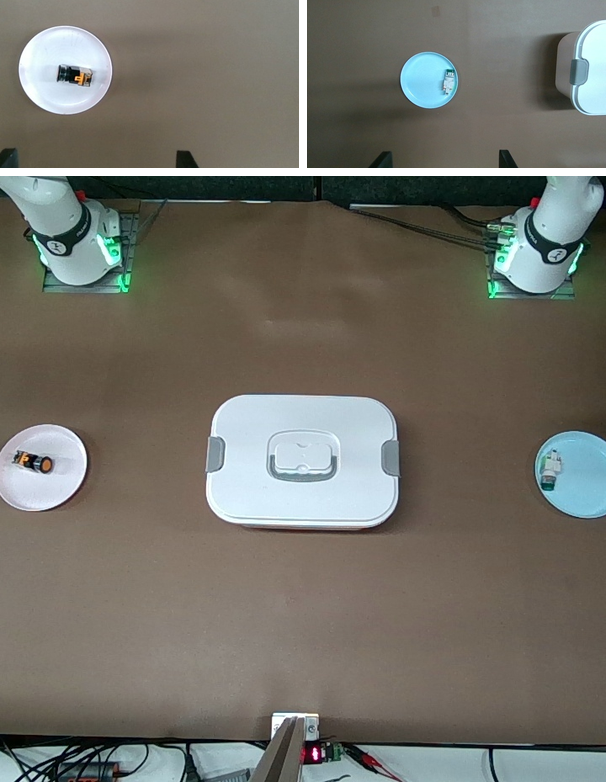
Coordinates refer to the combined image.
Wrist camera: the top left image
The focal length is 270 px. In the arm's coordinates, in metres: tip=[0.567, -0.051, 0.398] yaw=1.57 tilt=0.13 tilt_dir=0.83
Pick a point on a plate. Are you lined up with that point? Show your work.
Plate: at (43, 92)
Going straight down, the gripper lands at: (91, 49)
Gap right in the image ≈ -0.101 m
Gap up in the image ≈ -0.091 m
Image right, in the arm's axes = (cos(yaw), sin(yaw)) = (cos(1.57), sin(1.57)) = (0.001, 1.000)
Image up, in the arm's axes = (-sin(yaw), cos(yaw)) = (-1.000, 0.001)
Move = gap right * image right + gap up * image up = -0.101 * (0.001, 1.000) + (-0.091) * (-1.000, 0.001) = (0.091, -0.101) m
New position = tip + move = (0.567, -0.051) + (0.091, -0.101) = (0.658, -0.152) m
Distance to move = sqrt(0.091^2 + (-0.101)^2) = 0.136 m
Lined up (within 0.02 m)? 0.136 >= 0.02, so no
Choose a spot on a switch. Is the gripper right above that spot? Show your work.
Switch: at (74, 75)
Going straight down, the gripper lands at: (91, 49)
Gap right in the image ≈ -0.033 m
Gap up in the image ≈ -0.046 m
Image right, in the arm's axes = (cos(yaw), sin(yaw)) = (cos(1.57), sin(1.57)) = (0.001, 1.000)
Image up, in the arm's axes = (-sin(yaw), cos(yaw)) = (-1.000, 0.001)
Move = gap right * image right + gap up * image up = -0.033 * (0.001, 1.000) + (-0.046) * (-1.000, 0.001) = (0.046, -0.033) m
New position = tip + move = (0.567, -0.051) + (0.046, -0.033) = (0.613, -0.084) m
Distance to move = sqrt(0.046^2 + (-0.033)^2) = 0.057 m
Lined up (within 0.02 m)? 0.057 >= 0.02, so no
